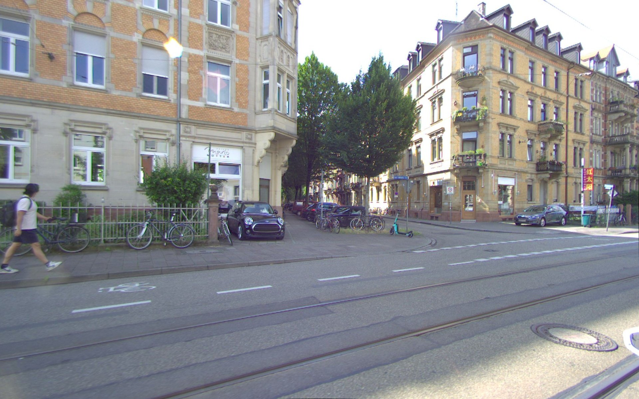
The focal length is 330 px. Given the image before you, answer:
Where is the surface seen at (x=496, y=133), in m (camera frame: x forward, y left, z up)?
(28.01, -14.88, 5.62)

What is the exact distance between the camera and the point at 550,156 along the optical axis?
33863 millimetres

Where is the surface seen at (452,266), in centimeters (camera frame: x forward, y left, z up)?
(769, -306, -147)

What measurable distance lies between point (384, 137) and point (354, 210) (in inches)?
162

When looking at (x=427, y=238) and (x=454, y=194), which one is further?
(x=454, y=194)

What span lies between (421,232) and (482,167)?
14.2 metres

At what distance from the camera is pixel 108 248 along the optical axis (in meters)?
8.95

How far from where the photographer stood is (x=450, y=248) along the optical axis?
11.0 m

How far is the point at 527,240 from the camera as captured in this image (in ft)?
42.7

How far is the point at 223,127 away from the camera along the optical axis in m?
16.4

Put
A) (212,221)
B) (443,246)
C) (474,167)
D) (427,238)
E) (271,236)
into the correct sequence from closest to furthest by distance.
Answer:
(212,221) < (443,246) < (271,236) < (427,238) < (474,167)

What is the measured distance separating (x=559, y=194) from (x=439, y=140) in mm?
15065

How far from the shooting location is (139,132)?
14695 mm

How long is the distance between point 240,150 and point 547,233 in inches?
638

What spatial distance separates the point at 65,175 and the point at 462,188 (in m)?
27.1

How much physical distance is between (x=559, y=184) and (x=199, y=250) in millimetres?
37541

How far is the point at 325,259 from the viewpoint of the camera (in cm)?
875

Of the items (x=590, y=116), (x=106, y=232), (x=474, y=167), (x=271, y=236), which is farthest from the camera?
(x=590, y=116)

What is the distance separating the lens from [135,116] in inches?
573

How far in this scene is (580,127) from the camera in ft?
117

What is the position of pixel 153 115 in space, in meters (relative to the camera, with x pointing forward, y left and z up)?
(14.87, 7.64, 3.79)

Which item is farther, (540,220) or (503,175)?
(503,175)

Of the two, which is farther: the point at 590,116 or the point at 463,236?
the point at 590,116
